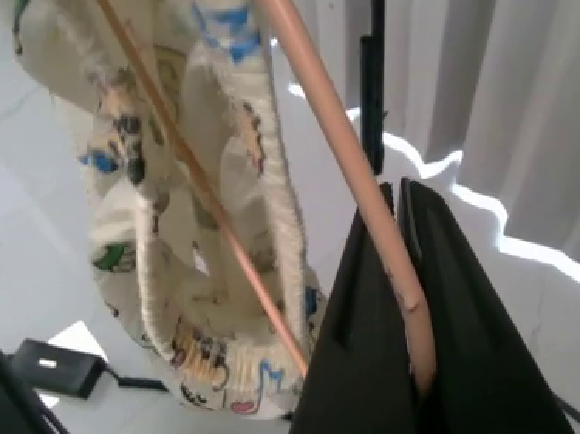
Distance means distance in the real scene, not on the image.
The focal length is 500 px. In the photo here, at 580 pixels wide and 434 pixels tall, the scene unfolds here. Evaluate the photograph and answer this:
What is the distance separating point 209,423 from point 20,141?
4.019 feet

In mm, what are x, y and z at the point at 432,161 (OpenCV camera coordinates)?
(439, -172, 1493)

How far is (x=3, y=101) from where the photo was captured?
1.963 m

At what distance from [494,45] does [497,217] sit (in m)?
0.494

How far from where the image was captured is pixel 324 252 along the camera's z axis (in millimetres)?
1393

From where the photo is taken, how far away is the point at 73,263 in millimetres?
1462

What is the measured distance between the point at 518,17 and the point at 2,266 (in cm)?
148.6

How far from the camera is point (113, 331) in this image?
1311 mm

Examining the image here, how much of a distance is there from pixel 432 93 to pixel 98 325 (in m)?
1.069

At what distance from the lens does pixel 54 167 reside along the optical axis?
1.708 m

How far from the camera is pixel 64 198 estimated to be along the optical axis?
63.78 inches

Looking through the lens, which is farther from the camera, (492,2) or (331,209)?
(331,209)

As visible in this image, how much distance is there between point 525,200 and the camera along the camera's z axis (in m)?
1.263

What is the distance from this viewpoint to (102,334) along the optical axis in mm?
1313

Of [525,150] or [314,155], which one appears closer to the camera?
[525,150]

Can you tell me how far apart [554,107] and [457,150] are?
39.5 centimetres

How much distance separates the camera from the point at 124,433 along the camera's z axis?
1157 millimetres

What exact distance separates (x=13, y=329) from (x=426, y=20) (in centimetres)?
131.5

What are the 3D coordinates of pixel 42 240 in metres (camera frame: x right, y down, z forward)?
(-0.701, 0.066, 1.532)

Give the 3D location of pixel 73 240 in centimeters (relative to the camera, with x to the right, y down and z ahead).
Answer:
(-60.8, 6.5, 151.2)
